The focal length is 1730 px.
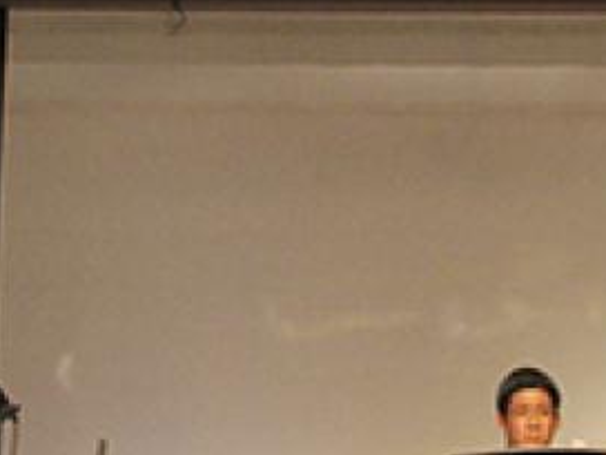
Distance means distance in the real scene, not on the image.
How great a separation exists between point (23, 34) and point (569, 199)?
86.6 inches

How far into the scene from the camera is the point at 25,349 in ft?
21.1

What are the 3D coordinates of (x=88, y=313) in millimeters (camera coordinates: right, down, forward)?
(-799, 319, 6464)

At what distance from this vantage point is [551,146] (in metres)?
6.63

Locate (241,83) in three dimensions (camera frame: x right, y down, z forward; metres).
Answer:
(-0.24, -0.56, 6.70)

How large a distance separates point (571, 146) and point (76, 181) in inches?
74.6

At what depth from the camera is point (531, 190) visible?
6.59 metres

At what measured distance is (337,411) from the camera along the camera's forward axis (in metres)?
6.40

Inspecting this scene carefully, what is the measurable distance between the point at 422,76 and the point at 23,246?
1.66 metres

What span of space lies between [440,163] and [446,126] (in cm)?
15

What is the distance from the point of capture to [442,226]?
21.5 ft

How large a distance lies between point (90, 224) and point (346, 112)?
107cm

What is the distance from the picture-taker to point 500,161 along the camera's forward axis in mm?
6616

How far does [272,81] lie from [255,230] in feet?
1.96

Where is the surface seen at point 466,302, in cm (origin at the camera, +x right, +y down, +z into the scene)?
(62, 28, 650)

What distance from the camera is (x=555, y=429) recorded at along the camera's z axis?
5.46 meters

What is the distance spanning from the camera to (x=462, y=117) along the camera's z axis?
6657mm

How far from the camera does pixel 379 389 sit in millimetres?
6419
